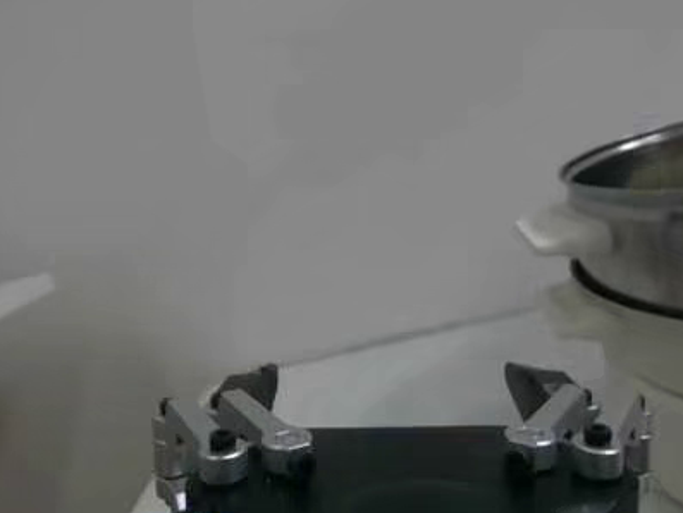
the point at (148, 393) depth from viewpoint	80.3 centimeters.
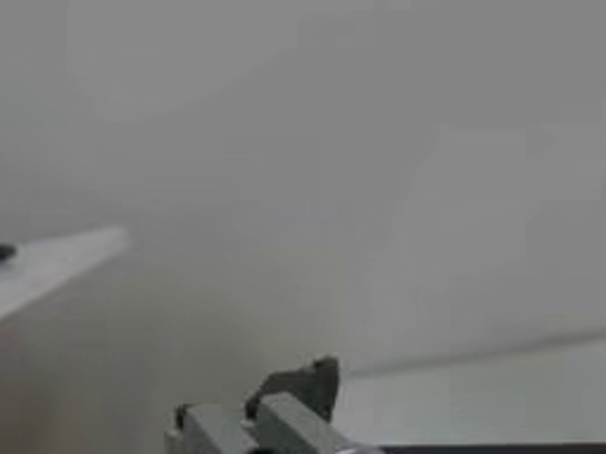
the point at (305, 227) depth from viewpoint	76.7 centimeters.
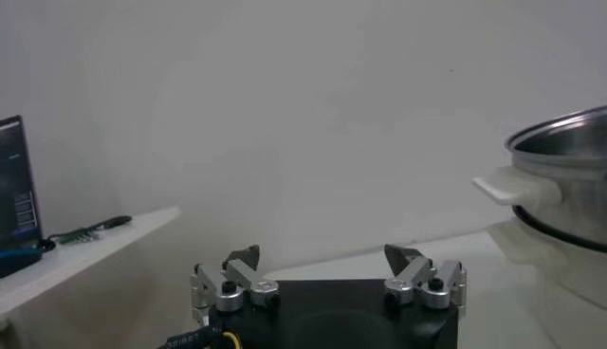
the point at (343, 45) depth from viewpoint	59.7 centimeters.
